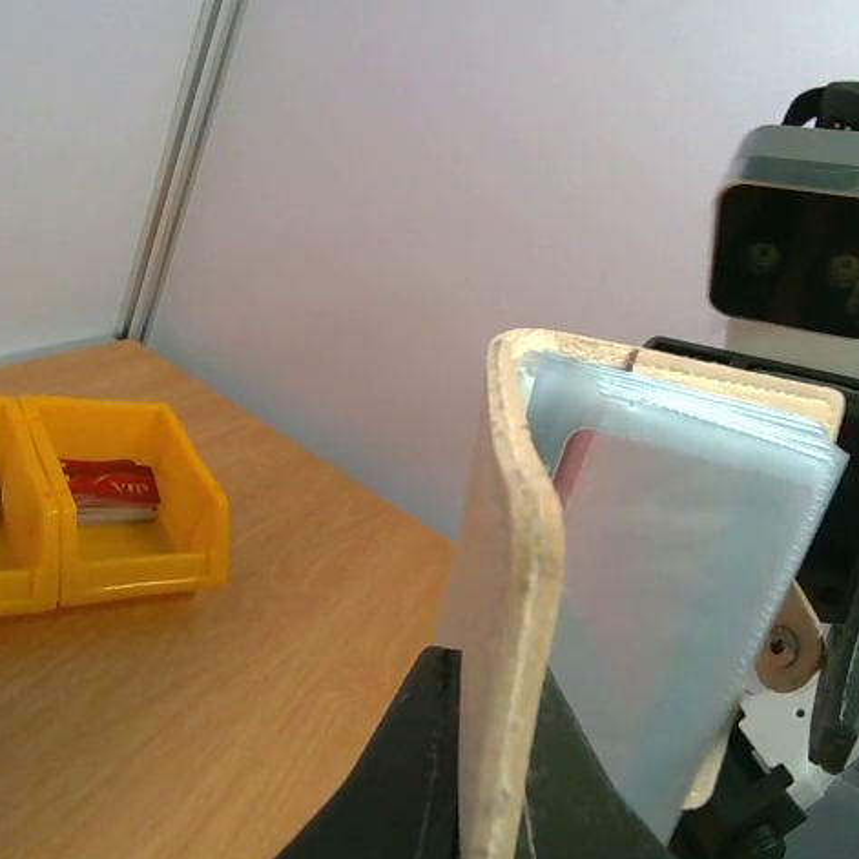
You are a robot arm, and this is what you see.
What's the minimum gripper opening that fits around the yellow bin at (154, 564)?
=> ~11.9 cm
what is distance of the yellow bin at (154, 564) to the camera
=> ~52.3 cm
